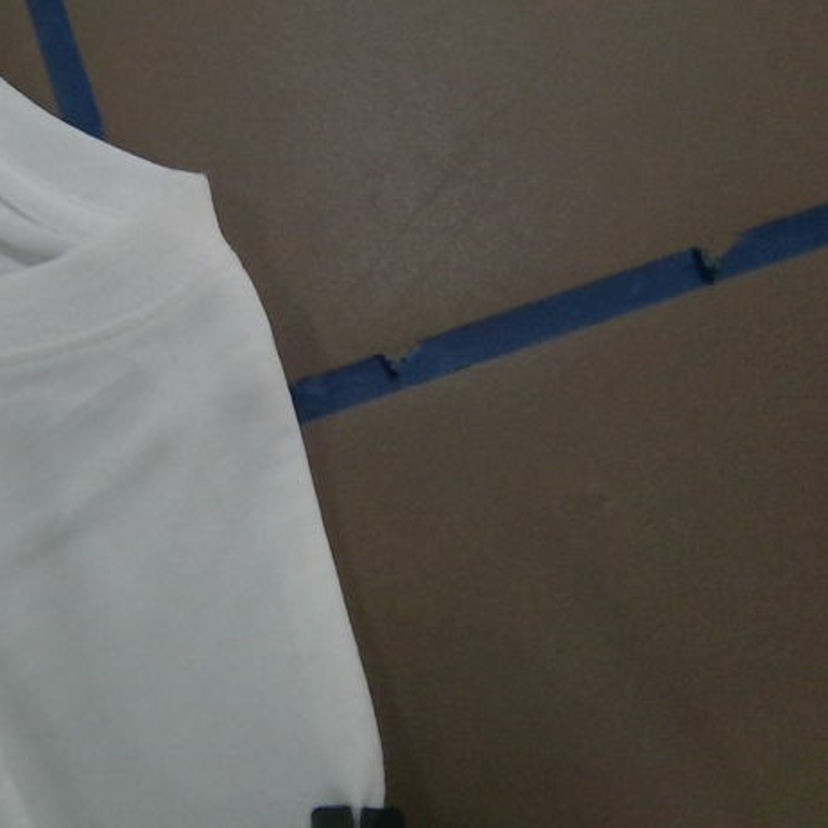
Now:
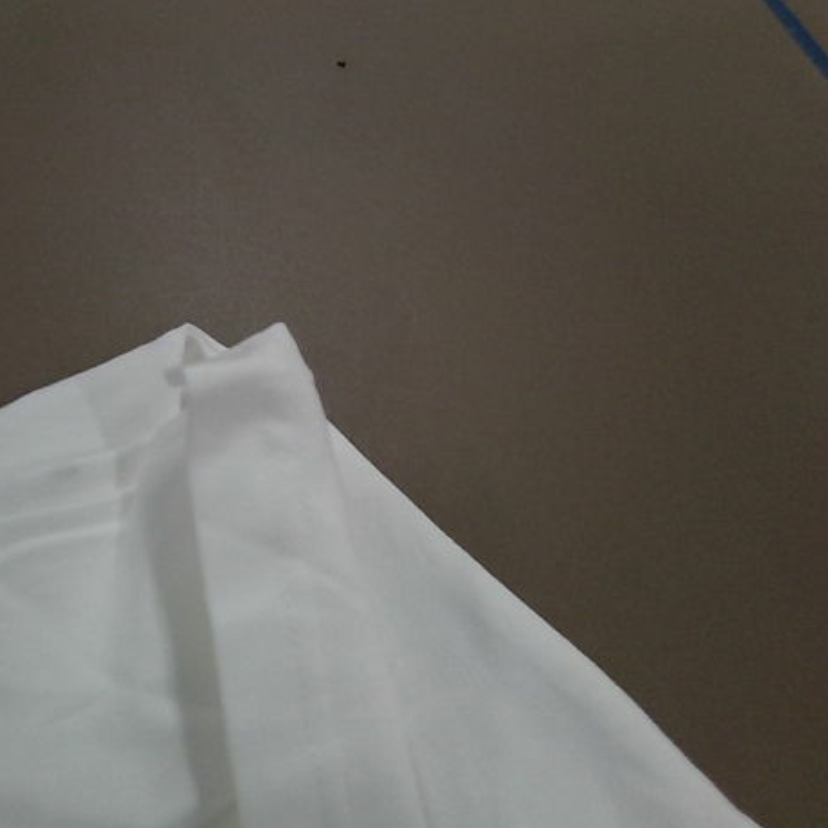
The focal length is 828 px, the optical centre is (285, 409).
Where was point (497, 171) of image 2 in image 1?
out of view
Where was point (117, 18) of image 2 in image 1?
out of view
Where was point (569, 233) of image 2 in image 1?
out of view
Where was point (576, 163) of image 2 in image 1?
out of view
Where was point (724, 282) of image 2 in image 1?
out of view
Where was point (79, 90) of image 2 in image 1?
out of view
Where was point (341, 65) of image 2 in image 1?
out of view
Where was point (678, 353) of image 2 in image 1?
out of view
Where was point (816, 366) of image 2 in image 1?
out of view
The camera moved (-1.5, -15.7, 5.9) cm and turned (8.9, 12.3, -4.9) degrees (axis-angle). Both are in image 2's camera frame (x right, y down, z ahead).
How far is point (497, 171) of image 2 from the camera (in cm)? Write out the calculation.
In image 1: out of view, so can't triangulate
Depth by eye ≈ 29.0 cm
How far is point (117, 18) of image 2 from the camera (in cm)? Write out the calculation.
In image 1: out of view, so can't triangulate
Depth by eye ≈ 29.6 cm
